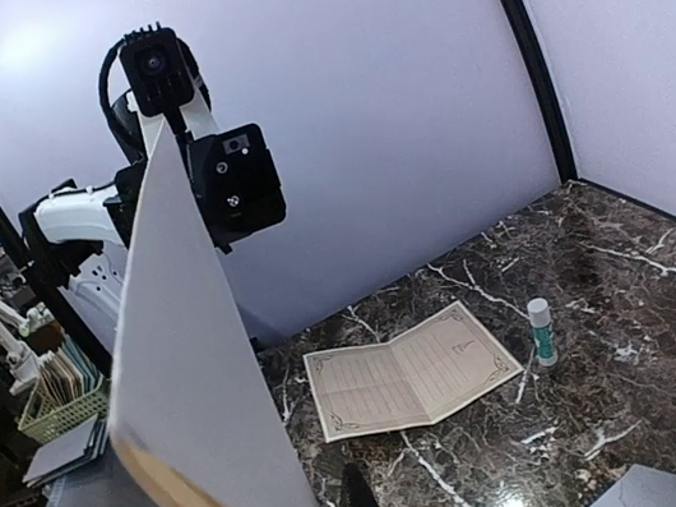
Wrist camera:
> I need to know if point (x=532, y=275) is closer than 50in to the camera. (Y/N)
Y
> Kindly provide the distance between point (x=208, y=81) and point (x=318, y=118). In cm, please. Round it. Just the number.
19
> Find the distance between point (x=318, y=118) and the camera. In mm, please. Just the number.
699
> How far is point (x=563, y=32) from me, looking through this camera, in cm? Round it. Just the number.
62
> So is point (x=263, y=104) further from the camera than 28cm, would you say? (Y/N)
Y
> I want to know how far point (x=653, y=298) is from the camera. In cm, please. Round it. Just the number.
46
